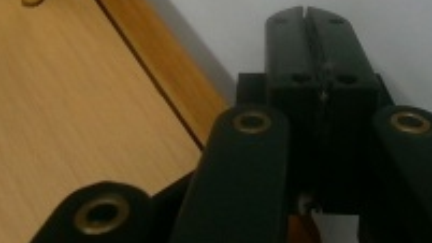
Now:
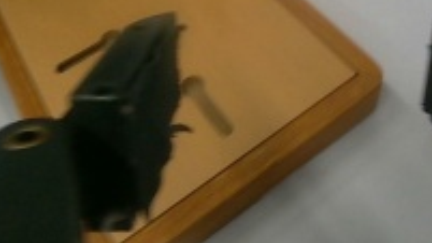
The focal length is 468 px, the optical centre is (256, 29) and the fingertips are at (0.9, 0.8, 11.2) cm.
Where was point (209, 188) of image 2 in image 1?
out of view
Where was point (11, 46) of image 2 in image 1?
out of view
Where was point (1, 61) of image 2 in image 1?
out of view
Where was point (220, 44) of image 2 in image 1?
out of view
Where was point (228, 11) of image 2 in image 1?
[30, 70]
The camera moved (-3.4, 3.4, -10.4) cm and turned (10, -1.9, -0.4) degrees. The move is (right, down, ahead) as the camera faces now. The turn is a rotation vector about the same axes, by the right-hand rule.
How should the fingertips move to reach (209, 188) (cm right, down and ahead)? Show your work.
Match in image 1: out of view, so can't triangulate
Estimated depth ≈ 15.3 cm
Right of the camera = (x − centre x) × depth / focal length = (209 − 256) × 15.3 / 468 = -1.5 cm
Down from the camera = (y − centre y) × depth / focal length = (188 − 29) × 15.3 / 468 = 5.2 cm
From the fingertips = (right, down, depth) − fingertips = (-1.5, 5.2, 15.3) − (0.9, 0.8, 11.2) = (-2.4, 4.4, 4.1) cm
Between the fingers? no
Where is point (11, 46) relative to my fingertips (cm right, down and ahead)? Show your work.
Match in image 1: out of view, so can't triangulate
Estimated depth ≈ 20.0 cm
Right of the camera = (x − centre x) × depth / focal length = (11 − 256) × 20.0 / 468 = -10.5 cm
Down from the camera = (y − centre y) × depth / focal length = (46 − 29) × 20.0 / 468 = 0.7 cm
From the fingertips = (right, down, depth) − fingertips = (-10.5, 0.7, 20.0) − (0.9, 0.8, 11.2) = (-11.4, -0.1, 8.8) cm
Between the fingers? no
